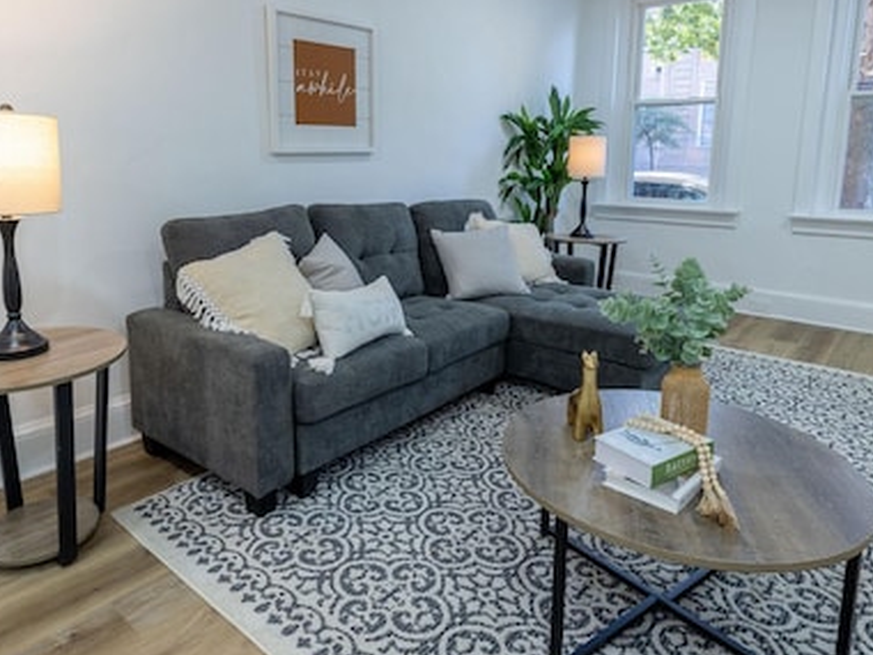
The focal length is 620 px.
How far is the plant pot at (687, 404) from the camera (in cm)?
156.8
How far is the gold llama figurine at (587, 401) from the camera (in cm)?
164.6
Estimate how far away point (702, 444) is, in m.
1.349
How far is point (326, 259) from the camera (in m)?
2.619
